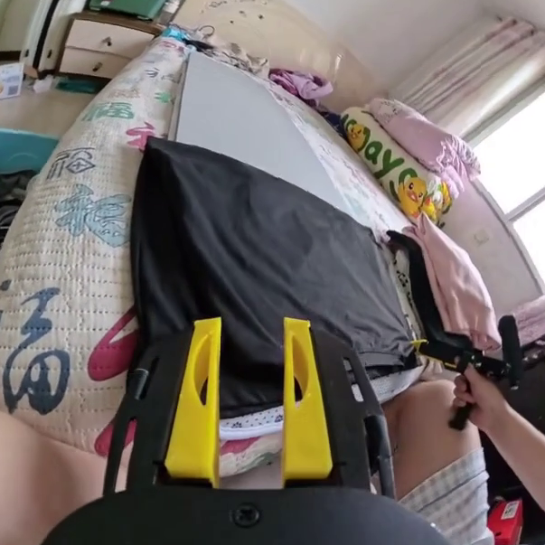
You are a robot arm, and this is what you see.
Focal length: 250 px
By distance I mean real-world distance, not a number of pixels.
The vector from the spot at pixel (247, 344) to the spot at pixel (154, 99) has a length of 573mm.
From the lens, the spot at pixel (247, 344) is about 212mm away.
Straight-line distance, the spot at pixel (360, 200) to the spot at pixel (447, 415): 708mm.
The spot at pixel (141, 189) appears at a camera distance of 261mm.
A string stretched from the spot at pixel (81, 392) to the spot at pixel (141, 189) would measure 221mm.
